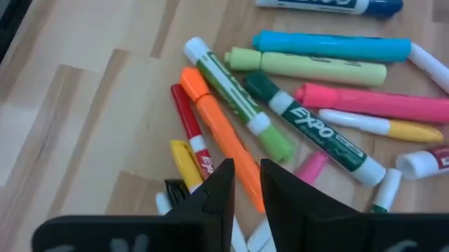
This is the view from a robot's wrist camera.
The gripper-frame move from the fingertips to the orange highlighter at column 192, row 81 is 1.4 inches to the left, 1.0 inches up and 3.3 inches forward.
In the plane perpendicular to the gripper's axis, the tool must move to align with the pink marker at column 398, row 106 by 4.6 inches to the right and 0.5 inches up.
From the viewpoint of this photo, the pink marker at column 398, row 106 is 6.6 inches away.
